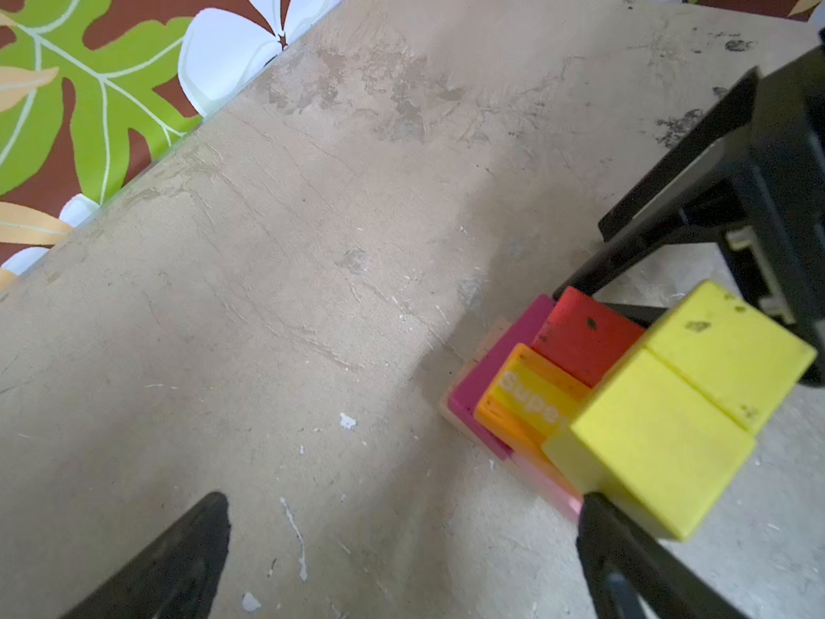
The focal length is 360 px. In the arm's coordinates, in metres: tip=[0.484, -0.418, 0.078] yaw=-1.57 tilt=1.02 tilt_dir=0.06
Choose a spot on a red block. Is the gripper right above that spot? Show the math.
Red block: at (583, 338)
Spot straight below the gripper: (416, 528)
Error right in the image: about 0.065 m
Error up in the image: about 0.053 m
Image right, in the arm's axes = (cos(yaw), sin(yaw)) = (cos(-1.57), sin(-1.57)) = (0.001, -1.000)
Image up, in the arm's axes = (-sin(yaw), cos(yaw)) = (1.000, 0.001)
Move = error right * image right + error up * image up = 0.065 * (0.001, -1.000) + 0.053 * (1.000, 0.001) = (0.053, -0.065) m
Target = tip + move = (0.484, -0.418) + (0.053, -0.065) = (0.537, -0.483) m
Distance to move = sqrt(0.053^2 + (-0.065)^2) = 0.084 m
Lined up (within 0.02 m)? 0.084 >= 0.02, so no
